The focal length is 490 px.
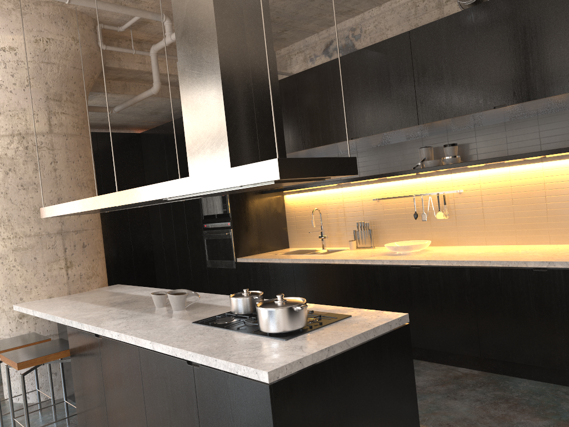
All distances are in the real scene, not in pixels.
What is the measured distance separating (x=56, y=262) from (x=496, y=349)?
401cm

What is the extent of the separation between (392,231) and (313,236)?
1318 mm

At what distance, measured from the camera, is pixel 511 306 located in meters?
3.96

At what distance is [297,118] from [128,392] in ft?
11.6

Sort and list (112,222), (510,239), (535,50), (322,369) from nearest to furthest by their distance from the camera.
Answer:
1. (322,369)
2. (535,50)
3. (510,239)
4. (112,222)

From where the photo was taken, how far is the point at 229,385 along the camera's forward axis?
6.94 ft

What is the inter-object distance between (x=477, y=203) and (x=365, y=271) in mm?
1382

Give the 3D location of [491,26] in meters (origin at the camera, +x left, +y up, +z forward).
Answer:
(-1.63, 1.47, 3.88)

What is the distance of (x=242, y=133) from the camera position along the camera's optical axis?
251cm

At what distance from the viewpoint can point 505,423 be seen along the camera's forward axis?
10.7ft

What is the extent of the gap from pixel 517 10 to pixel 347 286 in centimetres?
294

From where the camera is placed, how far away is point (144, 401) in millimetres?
2719

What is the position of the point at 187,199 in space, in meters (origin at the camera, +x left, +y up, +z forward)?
(0.69, 0.10, 3.48)

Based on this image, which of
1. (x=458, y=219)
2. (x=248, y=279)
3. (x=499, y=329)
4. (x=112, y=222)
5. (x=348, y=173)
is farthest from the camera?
(x=112, y=222)

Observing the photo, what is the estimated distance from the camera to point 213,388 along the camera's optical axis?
221 cm

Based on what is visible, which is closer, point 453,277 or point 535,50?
point 535,50

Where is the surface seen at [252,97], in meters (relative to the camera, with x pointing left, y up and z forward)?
(0.17, 0.60, 2.57)

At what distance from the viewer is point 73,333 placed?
3424 millimetres

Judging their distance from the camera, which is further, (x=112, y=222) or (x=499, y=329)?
(x=112, y=222)

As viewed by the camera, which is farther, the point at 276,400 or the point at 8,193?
the point at 8,193

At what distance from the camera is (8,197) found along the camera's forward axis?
458cm

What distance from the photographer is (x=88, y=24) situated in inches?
192

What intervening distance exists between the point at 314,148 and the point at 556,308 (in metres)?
2.83
